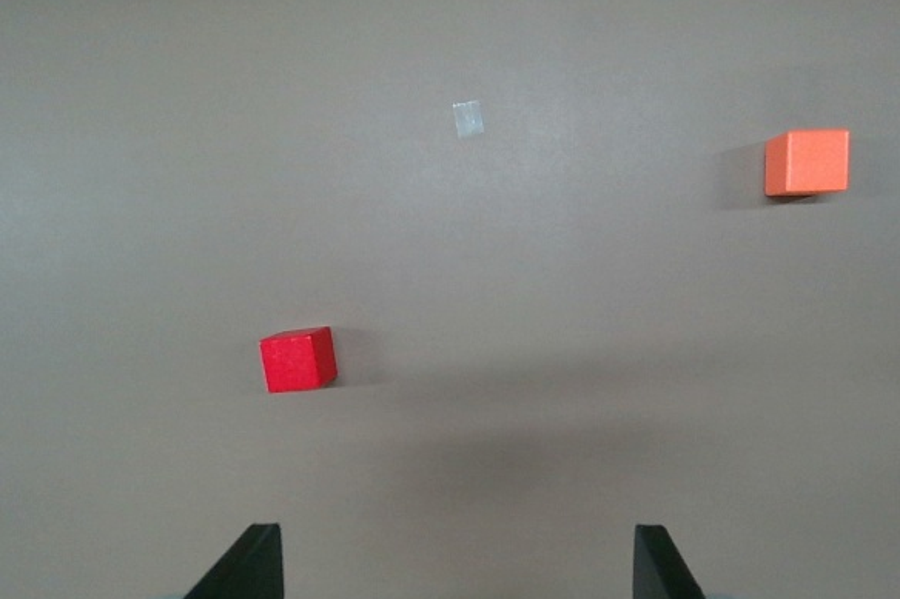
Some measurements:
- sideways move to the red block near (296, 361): left by 167 millimetres
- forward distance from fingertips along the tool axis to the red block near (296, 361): 358 millimetres
